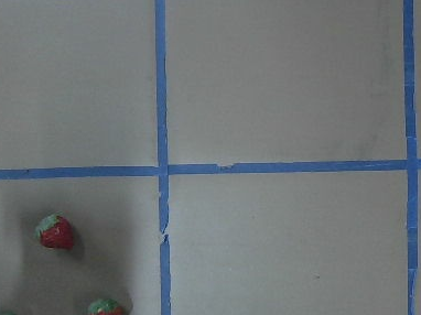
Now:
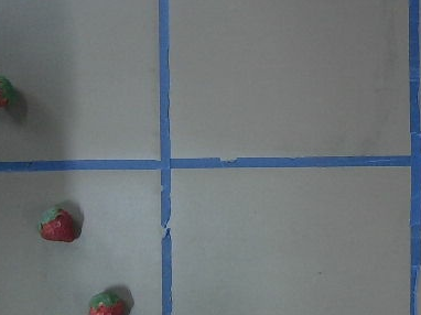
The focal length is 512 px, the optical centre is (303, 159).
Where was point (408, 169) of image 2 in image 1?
[404, 173]
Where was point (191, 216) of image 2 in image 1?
[189, 222]
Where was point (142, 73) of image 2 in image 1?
[139, 80]
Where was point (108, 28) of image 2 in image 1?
[105, 35]
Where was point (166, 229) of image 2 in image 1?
[165, 235]
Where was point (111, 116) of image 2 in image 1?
[109, 123]
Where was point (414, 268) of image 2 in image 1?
[412, 271]
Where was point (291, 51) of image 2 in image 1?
[287, 57]
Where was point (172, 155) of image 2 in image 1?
[169, 162]
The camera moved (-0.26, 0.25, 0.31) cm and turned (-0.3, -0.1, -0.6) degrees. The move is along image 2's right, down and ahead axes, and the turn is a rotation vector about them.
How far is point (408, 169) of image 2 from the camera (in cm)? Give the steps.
In image 1: (404, 173)
Lens distortion: small
With the camera's turn undone = (404, 173) rotated by (0.3, 0.1, 0.6) degrees = (405, 171)
Parallax in x = 405 - 408 = -3 px, too small to triangulate
Depth by eye ≈ 49.2 cm
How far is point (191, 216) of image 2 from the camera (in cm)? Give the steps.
In image 1: (189, 222)
Lens distortion: small
With the camera's turn undone = (189, 222) rotated by (0.3, 0.1, 0.6) degrees = (189, 218)
Parallax in x = 189 - 191 = -2 px, too small to triangulate
Depth by eye ≈ 50.3 cm
